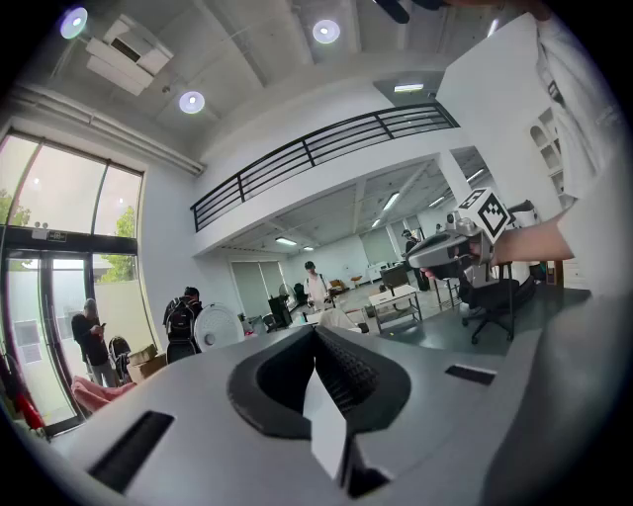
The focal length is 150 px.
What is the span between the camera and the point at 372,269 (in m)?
5.68

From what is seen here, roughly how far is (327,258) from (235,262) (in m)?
3.58

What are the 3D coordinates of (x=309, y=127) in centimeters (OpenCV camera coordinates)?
(-5.1, -263.9, 256.3)

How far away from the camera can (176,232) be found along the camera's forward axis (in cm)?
255.4

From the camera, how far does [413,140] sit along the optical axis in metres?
2.02

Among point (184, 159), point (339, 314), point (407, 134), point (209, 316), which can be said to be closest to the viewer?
point (209, 316)

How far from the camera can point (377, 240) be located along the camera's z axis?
18.581 ft

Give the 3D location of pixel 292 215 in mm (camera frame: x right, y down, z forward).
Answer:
(-446, -892, 3371)

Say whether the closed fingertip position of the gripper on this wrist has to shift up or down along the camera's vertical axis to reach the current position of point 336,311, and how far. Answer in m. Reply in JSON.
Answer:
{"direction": "down", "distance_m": 0.539}

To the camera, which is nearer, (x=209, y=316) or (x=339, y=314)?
(x=209, y=316)

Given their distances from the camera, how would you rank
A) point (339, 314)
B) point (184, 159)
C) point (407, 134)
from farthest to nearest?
point (184, 159) → point (407, 134) → point (339, 314)

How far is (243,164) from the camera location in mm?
2858

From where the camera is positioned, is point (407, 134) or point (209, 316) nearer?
point (209, 316)

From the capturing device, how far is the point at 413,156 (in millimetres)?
2039

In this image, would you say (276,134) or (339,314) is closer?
(339,314)

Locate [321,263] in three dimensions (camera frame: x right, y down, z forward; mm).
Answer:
(435, 379, 6278)

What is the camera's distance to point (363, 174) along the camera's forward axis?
87.21 inches

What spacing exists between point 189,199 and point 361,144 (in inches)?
163.36

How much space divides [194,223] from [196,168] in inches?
62.03

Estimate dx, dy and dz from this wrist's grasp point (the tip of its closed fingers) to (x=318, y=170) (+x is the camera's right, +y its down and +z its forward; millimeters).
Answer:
(117, -1484, 2231)

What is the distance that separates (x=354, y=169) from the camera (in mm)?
2239

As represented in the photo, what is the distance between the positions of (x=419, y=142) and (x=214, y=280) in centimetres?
522.7

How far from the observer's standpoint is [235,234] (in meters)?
2.75

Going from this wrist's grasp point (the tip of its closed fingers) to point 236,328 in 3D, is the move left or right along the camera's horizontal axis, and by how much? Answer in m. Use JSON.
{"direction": "left", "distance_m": 0.360}

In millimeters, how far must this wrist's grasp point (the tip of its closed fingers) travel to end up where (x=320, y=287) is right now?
2630

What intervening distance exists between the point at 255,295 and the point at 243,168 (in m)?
3.63

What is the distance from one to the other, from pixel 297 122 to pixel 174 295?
4.31 m
